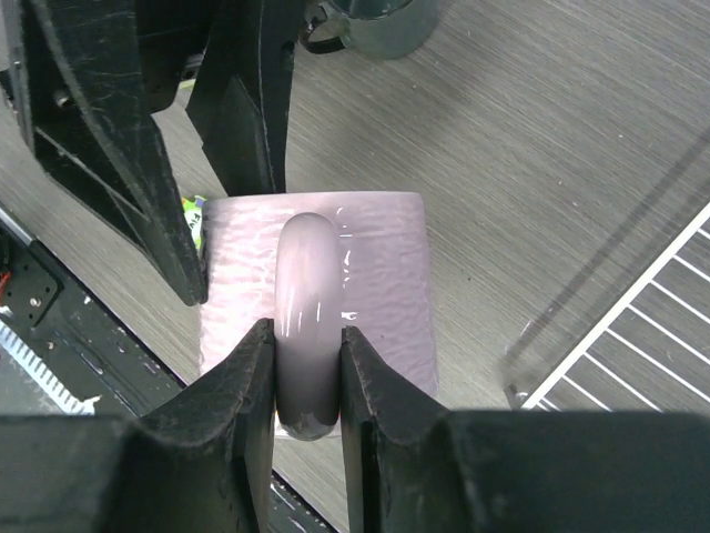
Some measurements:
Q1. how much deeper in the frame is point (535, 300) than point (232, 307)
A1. ~0.264 m.

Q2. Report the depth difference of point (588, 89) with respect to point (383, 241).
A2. ~0.246 m.

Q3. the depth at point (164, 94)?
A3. ~0.182 m.

